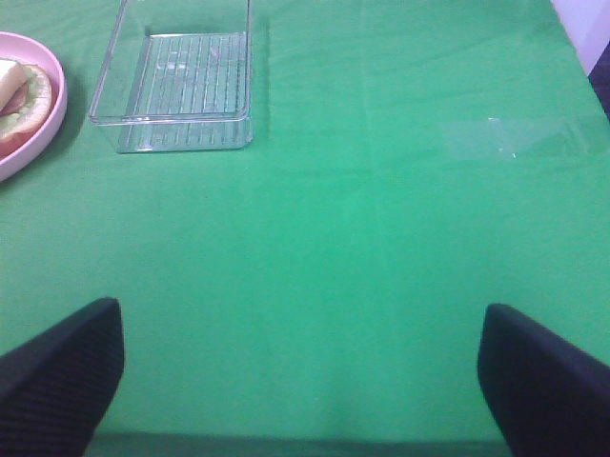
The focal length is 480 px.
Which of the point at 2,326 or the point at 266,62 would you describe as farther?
the point at 266,62

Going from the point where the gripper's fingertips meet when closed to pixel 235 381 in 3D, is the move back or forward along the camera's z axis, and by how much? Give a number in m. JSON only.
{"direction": "forward", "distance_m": 0.200}

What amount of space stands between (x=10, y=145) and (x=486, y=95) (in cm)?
43.9

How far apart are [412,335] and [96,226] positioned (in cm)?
26.2

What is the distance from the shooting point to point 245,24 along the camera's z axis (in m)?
0.540

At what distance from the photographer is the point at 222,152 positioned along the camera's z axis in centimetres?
43.2

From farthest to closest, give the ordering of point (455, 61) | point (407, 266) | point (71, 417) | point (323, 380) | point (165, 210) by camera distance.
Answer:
1. point (455, 61)
2. point (165, 210)
3. point (407, 266)
4. point (323, 380)
5. point (71, 417)

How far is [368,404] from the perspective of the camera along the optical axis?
0.311 meters

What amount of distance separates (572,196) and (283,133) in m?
0.253

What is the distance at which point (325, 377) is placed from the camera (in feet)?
1.051

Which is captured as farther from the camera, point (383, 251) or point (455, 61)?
point (455, 61)

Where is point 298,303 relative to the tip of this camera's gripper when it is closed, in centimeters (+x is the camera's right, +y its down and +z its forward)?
(-0.5, 3.6, 22.9)

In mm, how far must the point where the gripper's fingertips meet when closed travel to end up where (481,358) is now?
45

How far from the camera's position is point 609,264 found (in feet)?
1.189

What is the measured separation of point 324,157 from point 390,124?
0.074m

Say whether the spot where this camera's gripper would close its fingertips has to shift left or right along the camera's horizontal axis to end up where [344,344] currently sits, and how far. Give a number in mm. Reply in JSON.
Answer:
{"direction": "right", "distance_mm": 27}

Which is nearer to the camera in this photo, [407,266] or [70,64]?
[407,266]

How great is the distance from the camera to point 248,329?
0.339 metres

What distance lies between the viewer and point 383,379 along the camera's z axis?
31.9 cm

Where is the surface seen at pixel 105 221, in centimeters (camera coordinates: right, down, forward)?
(-16.4, 0.8, 39.3)

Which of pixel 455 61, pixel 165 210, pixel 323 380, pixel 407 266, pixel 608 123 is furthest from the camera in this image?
pixel 455 61

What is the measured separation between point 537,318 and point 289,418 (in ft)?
0.610

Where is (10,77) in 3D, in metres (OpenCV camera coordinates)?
(-0.275, -0.125, 0.449)

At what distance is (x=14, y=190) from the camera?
16.20 inches

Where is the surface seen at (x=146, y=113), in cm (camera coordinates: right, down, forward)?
(-15.4, -9.5, 46.5)

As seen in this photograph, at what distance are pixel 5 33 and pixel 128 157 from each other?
7.66 inches

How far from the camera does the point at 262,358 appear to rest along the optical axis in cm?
32.8
